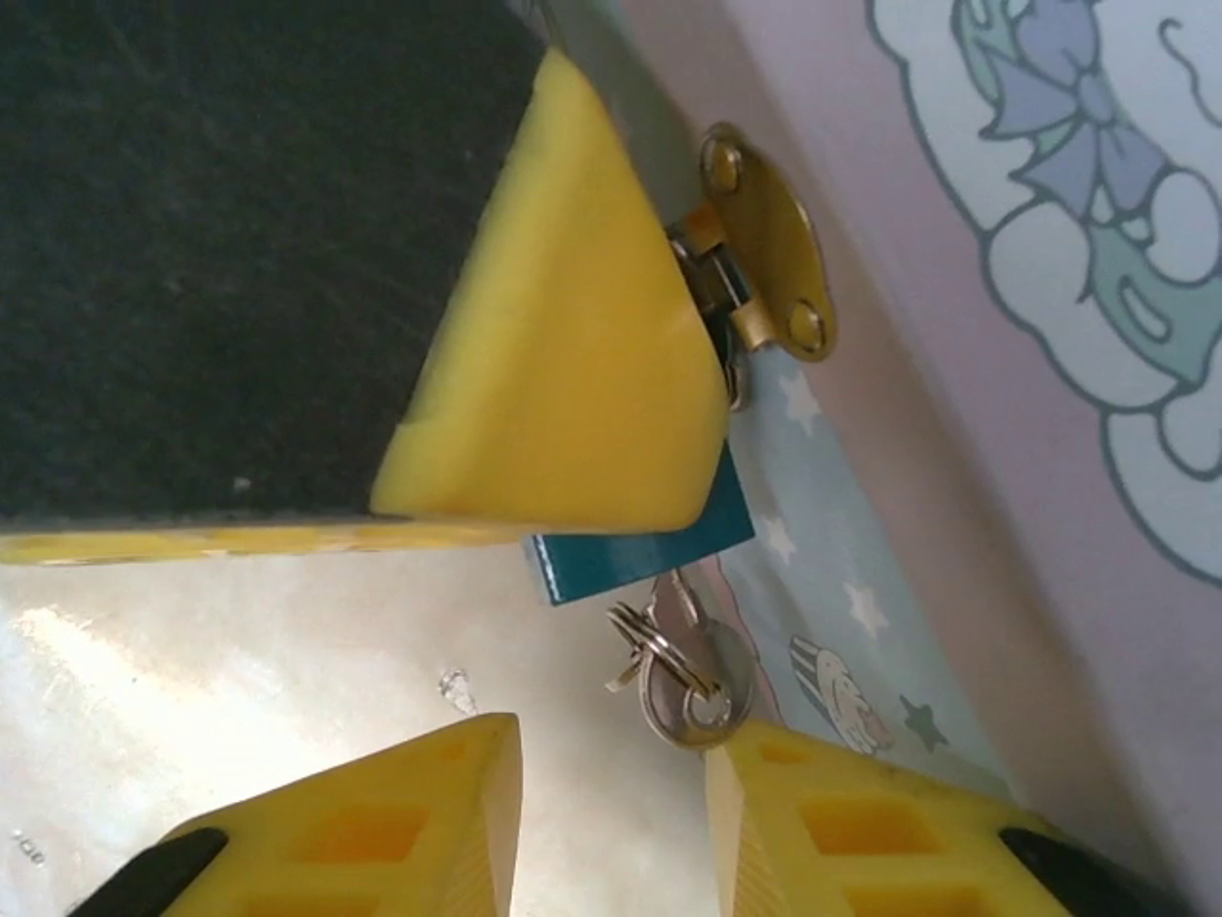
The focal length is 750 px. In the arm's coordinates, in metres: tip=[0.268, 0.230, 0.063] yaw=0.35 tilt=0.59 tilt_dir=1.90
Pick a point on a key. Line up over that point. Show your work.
Key: at (688, 703)
Where the gripper would land: (609, 683)
Offset right in the image ≈ 0.008 m
Offset up in the image ≈ 0.007 m, ignoring height (the point only appears below the landing spot because of the viewpoint)
Image right, in the arm's axes = (cos(yaw), sin(yaw)) = (cos(0.35), sin(0.35)) = (0.939, 0.343)
Image up, in the arm's axes = (-sin(yaw), cos(yaw)) = (-0.343, 0.939)
Move = offset right * image right + offset up * image up = 0.008 * (0.939, 0.343) + 0.007 * (-0.343, 0.939) = (0.005, 0.009) m
Goal = tip + move = (0.268, 0.230) + (0.005, 0.009) = (0.273, 0.239) m
Distance to move = sqrt(0.005^2 + 0.009^2) = 0.010 m
Already lined up (within 0.02 m)? 0.010 < 0.02, so yes
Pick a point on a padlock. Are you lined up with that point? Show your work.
Padlock: at (640, 549)
Where the gripper would land: (609, 683)
Offset right in the image ≈ 0.002 m
Offset up in the image ≈ 0.024 m
Image right, in the arm's axes = (cos(yaw), sin(yaw)) = (cos(0.35), sin(0.35)) = (0.939, 0.343)
Image up, in the arm's axes = (-sin(yaw), cos(yaw)) = (-0.343, 0.939)
Move = offset right * image right + offset up * image up = 0.002 * (0.939, 0.343) + 0.024 * (-0.343, 0.939) = (-0.006, 0.023) m
Goal = tip + move = (0.268, 0.230) + (-0.006, 0.023) = (0.262, 0.253) m
Distance to move = sqrt((-0.006)^2 + 0.023^2) = 0.024 m
Lined up (within 0.02 m)? 0.024 >= 0.02, so no
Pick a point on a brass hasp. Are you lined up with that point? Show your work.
Brass hasp: at (764, 249)
Where the gripper would land: (609, 683)
Offset right in the image ≈ 0.013 m
Offset up in the image ≈ 0.051 m
Image right, in the arm's axes = (cos(yaw), sin(yaw)) = (cos(0.35), sin(0.35)) = (0.939, 0.343)
Image up, in the arm's axes = (-sin(yaw), cos(yaw)) = (-0.343, 0.939)
Move = offset right * image right + offset up * image up = 0.013 * (0.939, 0.343) + 0.051 * (-0.343, 0.939) = (-0.005, 0.052) m
Goal = tip + move = (0.268, 0.230) + (-0.005, 0.052) = (0.263, 0.282) m
Distance to move = sqrt((-0.005)^2 + 0.052^2) = 0.052 m
Lined up (within 0.02 m)? 0.052 >= 0.02, so no
